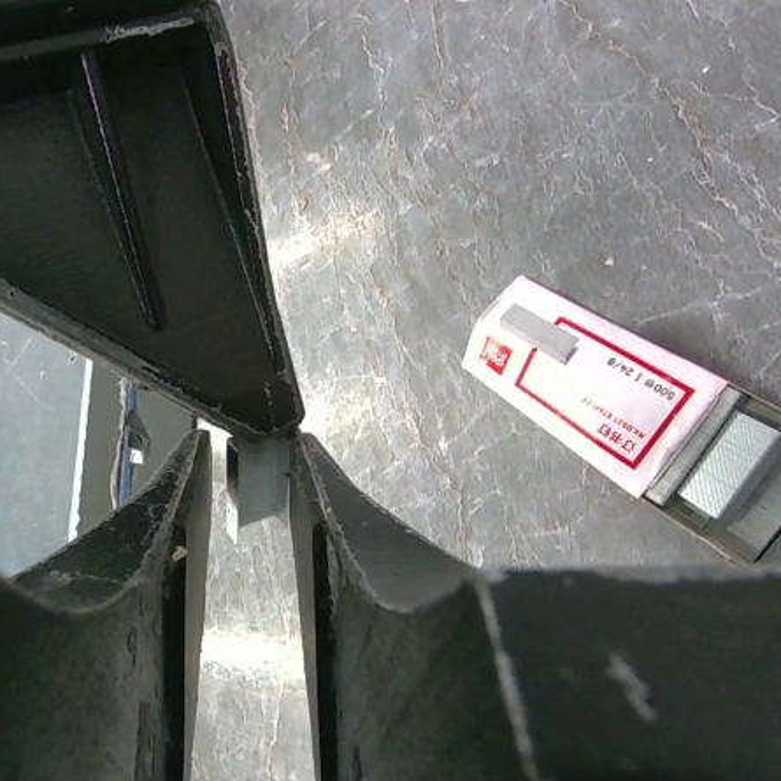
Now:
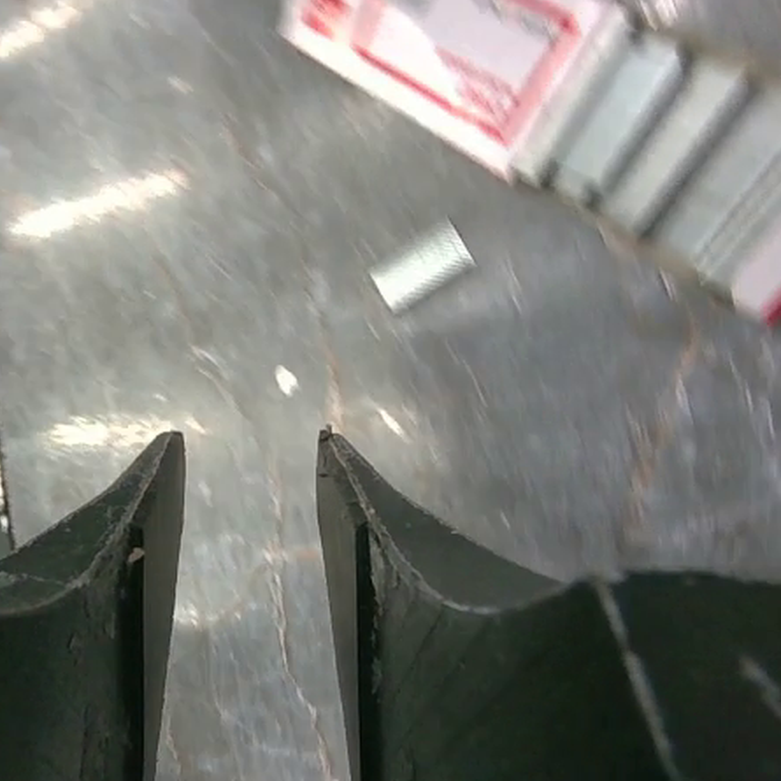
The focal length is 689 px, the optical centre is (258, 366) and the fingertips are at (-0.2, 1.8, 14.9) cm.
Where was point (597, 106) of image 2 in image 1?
[714, 456]
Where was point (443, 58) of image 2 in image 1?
[587, 403]
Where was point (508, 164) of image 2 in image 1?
[638, 489]
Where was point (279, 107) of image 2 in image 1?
[457, 413]
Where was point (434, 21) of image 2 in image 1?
[581, 376]
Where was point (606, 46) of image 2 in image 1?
[719, 414]
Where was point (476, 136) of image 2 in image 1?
[613, 463]
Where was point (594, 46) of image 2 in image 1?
[709, 412]
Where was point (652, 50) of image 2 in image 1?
[759, 422]
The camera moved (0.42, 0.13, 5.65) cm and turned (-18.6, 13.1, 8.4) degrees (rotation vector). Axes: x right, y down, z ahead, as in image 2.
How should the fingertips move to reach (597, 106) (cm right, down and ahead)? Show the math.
In image 1: (714, 456)
Lens distortion: small
Corrected for the turn = (714, 456) rotated by (18.6, -13.1, -8.4) degrees = (513, 181)
Disparity in x = 513 − 597 = -84 px
Pixels from centre = 513 − 258 = 255 px
Depth = (focal length × move right − pixels from centre × move ahead) / disparity = (689 × 0.42 − 255 × 5.65) / (-84) = (289.38 − 1440.75) / (-84) = -1151.37 / (-84) = 13.7 cm
Right of the camera = (x − centre x) × depth / focal length = (597 − 258) × 13.7 / 689 = 6.7 cm
Down from the camera = (y − centre y) × depth / focal length = (106 − 366) × 13.7 / 689 = -5.2 cm
From the fingertips = (right, down, depth) − fingertips = (6.7, -5.2, 13.7) − (-0.2, 1.8, 14.9) = (6.9, -7.0, -1.2) cm
Between the fingers? no
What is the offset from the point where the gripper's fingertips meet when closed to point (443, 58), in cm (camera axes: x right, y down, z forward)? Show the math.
In image 1: (587, 403)
Lens distortion: small
Corrected for the turn = (587, 403) rotated by (18.6, -13.1, -8.4) degrees = (405, 144)
Disparity in y = 144 − 58 = 86 px
Pixels from centre = 144 − 366 = -222 px
Depth = (focal length × move down − pixels from centre × move ahead) / disparity = (689 × 0.13 − (-222) × 5.65) / 86 = (89.57 − (-1254.3)) / 86 = 1343.87 / 86 = 15.6 cm
Right of the camera = (x − centre x) × depth / focal length = (443 − 258) × 15.6 / 689 = 4.2 cm
Down from the camera = (y − centre y) × depth / focal length = (58 − 366) × 15.6 / 689 = -7.0 cm
From the fingertips = (right, down, depth) − fingertips = (4.2, -7.0, 15.6) − (-0.2, 1.8, 14.9) = (4.4, -8.8, 0.7) cm
Between the fingers? no
